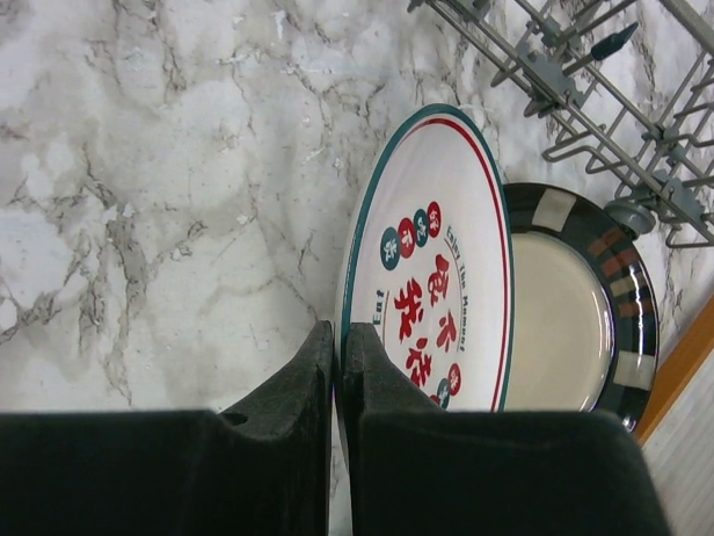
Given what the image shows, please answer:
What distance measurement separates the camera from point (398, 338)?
0.183 m

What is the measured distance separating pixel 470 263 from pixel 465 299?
0.059 ft

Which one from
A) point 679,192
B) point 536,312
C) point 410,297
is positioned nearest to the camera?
point 410,297

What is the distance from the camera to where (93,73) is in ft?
0.894

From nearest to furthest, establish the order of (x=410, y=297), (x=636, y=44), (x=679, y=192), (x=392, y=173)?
(x=392, y=173)
(x=410, y=297)
(x=679, y=192)
(x=636, y=44)

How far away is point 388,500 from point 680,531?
0.492m

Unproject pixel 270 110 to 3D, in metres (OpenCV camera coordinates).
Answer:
(-0.056, -0.101, 0.296)

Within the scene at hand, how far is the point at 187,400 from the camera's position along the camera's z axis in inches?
11.40

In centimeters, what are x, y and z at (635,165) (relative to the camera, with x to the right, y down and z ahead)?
(16.2, -6.0, 26.1)

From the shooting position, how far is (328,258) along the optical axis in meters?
0.307

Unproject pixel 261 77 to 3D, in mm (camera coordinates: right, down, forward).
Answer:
(-61, -122, 294)

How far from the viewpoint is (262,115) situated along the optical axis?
0.295m

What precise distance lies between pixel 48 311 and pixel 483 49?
1.009ft

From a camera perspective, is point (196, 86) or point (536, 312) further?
point (536, 312)

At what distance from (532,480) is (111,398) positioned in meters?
0.305

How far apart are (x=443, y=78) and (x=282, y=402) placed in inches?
11.62

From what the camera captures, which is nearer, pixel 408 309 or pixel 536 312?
pixel 408 309

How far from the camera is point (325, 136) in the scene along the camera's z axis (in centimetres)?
30.4

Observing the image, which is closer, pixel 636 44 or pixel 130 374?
pixel 130 374

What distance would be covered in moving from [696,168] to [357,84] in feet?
0.812

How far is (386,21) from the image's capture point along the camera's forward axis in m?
0.311

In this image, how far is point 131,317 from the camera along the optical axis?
0.281 metres

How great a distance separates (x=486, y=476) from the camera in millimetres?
31
